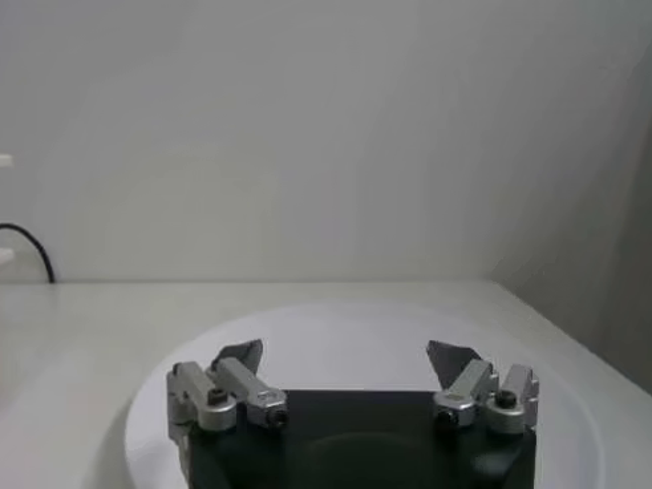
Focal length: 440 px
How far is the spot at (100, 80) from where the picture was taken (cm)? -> 54.0 cm.
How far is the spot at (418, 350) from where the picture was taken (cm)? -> 41.6 cm.
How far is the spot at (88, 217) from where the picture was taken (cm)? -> 57.8 cm.
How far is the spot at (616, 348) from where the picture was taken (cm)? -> 69.4 cm.
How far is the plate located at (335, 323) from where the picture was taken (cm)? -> 44.5 cm.
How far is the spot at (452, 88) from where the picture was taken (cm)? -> 56.9 cm.
